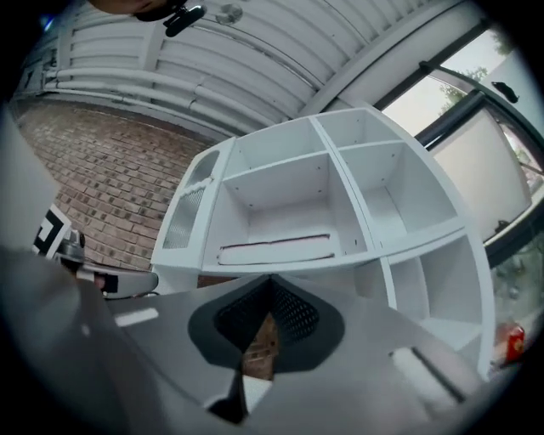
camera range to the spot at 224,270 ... 280 mm
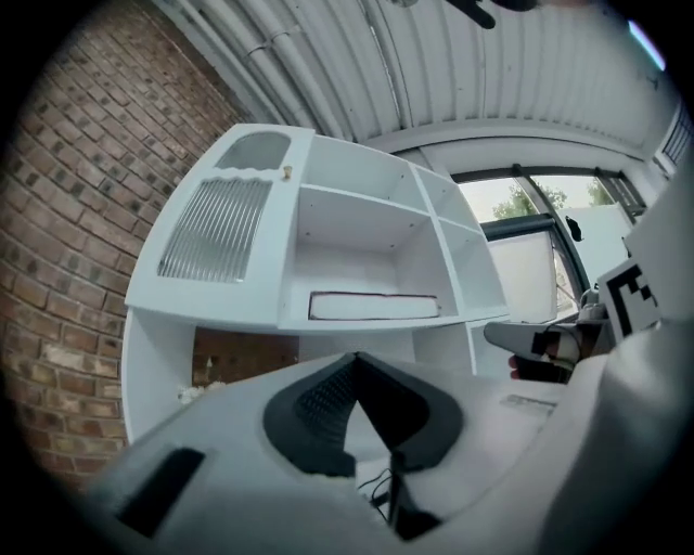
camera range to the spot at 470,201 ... 1242 mm
